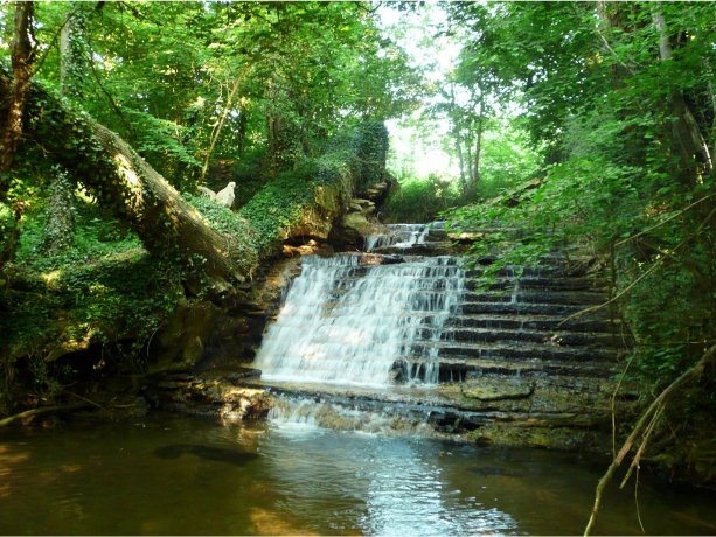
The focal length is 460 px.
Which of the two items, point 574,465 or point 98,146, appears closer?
point 574,465

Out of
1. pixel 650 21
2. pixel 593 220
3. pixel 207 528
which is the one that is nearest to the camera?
pixel 207 528

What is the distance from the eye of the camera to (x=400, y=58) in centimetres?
1862

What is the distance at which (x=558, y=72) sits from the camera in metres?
8.81

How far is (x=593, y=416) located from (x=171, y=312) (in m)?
6.76

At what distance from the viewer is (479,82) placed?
17.0 metres

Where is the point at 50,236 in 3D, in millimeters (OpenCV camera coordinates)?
(-5924, -619, 8956)

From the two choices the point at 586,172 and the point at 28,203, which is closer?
the point at 586,172

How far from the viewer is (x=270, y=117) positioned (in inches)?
568

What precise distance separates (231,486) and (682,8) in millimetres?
7254

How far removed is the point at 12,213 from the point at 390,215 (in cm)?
1364

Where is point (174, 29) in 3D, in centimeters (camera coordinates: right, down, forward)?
(-449, -586, 1130)

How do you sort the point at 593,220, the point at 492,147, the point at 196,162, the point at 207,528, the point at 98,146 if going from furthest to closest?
the point at 492,147
the point at 196,162
the point at 98,146
the point at 593,220
the point at 207,528

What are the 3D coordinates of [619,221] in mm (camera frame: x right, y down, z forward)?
(2953, -533, 5053)

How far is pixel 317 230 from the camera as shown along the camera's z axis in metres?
13.2

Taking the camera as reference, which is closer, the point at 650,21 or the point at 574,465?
the point at 574,465

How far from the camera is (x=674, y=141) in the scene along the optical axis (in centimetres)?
577

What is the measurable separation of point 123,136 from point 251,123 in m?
5.50

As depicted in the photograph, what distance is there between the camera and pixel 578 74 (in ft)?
29.5

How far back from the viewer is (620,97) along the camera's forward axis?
5.86 m

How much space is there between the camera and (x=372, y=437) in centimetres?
639

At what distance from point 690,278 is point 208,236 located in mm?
7543

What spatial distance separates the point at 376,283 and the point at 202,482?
6937 millimetres
